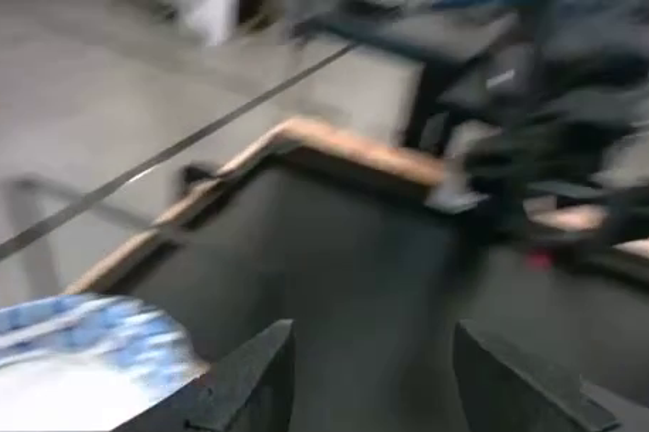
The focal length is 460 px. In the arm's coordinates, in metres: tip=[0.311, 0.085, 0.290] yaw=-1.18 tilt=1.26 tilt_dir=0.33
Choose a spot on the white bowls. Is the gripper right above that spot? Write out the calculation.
White bowls: pixel (19, 370)
Where the gripper would land: below the picture
Gap right in the picture ~ -0.197 m
Gap up in the picture ~ 0.125 m
Picture right, in the arm's axes = (cos(yaw), sin(yaw)) = (cos(-1.18), sin(-1.18)) = (0.381, -0.925)
Picture up, in the arm's axes = (-sin(yaw), cos(yaw)) = (0.925, 0.381)
Move = gap right * picture right + gap up * picture up = -0.197 * (0.381, -0.925) + 0.125 * (0.925, 0.381) = (0.041, 0.230) m
New position = tip + move = (0.311, 0.085) + (0.041, 0.230) = (0.352, 0.315) m
Length of the move = sqrt(0.041**2 + 0.230**2) = 0.234 m
Lined up (within 0.02 m)? 0.234 >= 0.02, so no
